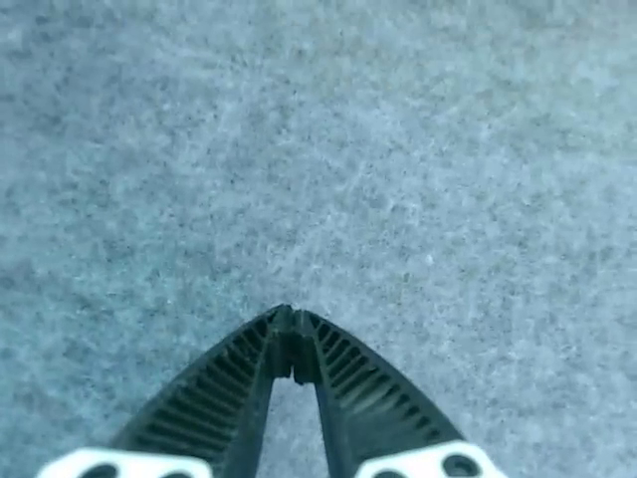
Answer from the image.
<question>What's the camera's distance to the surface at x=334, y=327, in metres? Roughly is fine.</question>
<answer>0.11</answer>
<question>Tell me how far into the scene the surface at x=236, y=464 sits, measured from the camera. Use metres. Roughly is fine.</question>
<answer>0.08</answer>
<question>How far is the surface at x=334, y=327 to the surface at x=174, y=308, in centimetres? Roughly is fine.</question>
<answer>6</answer>
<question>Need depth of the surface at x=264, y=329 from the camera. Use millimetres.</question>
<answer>116</answer>
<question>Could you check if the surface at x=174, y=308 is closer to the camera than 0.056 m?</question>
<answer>No</answer>
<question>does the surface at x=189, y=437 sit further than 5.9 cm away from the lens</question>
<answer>Yes</answer>
